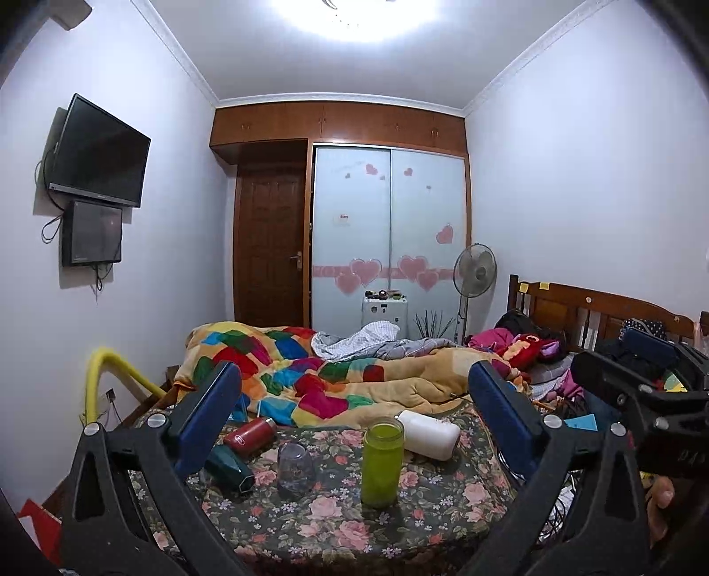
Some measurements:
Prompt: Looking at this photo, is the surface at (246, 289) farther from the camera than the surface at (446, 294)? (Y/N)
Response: Y

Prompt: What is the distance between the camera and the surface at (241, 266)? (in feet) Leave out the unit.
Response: 9.5

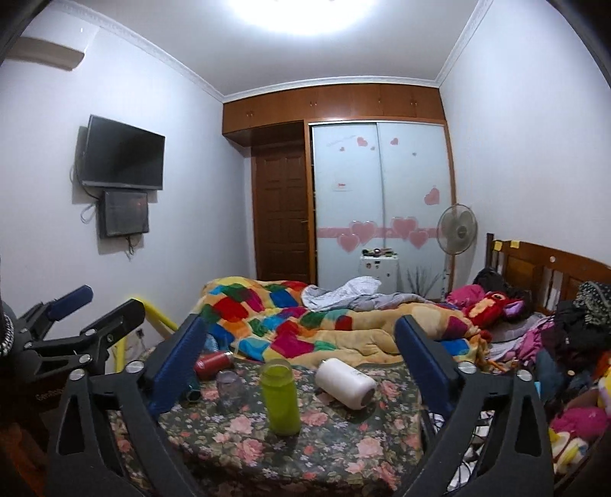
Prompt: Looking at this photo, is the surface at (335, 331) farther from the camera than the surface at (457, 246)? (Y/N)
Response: N

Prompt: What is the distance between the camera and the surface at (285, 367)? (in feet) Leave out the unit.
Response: 1.2

